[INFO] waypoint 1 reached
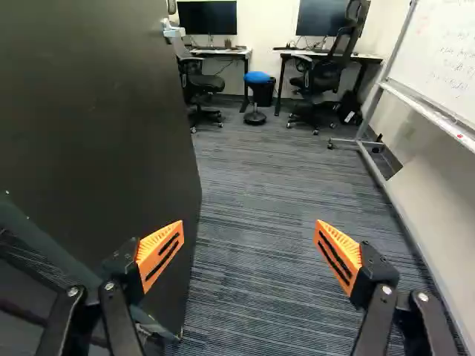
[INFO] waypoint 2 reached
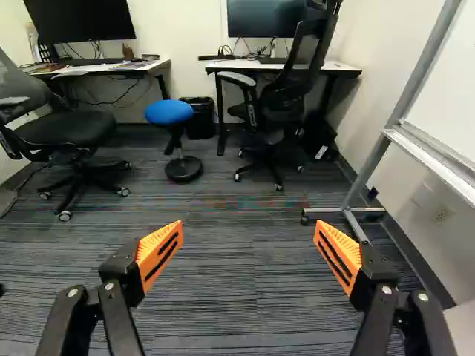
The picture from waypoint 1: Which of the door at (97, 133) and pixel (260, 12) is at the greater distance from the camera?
My answer is pixel (260, 12).
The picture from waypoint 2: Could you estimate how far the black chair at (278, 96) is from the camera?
Close to 1.057 m.
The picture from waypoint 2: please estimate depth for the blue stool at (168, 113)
Depth: 1.141 m.
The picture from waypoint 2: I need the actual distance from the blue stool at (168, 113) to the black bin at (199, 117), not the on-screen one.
About 0.825 m apart.
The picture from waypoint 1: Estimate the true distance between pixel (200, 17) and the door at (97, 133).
About 3.057 m apart.
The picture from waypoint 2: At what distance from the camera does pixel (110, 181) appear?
It's roughly 1.508 m from the lens.
